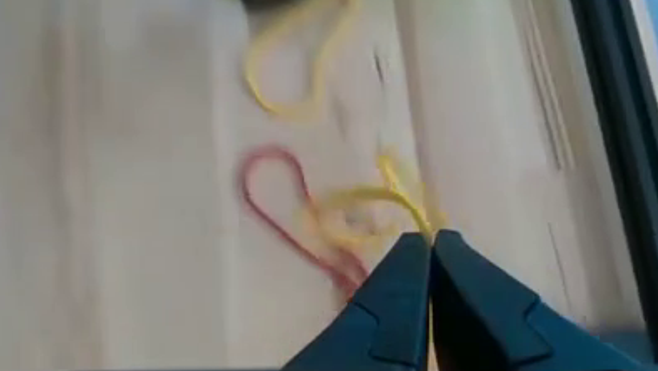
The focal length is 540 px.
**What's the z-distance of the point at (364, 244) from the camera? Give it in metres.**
0.235 metres

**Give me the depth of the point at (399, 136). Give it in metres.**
0.247 metres

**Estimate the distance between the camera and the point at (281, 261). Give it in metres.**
0.232 metres

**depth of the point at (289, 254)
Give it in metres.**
0.232 metres

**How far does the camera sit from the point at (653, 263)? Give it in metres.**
0.232 metres

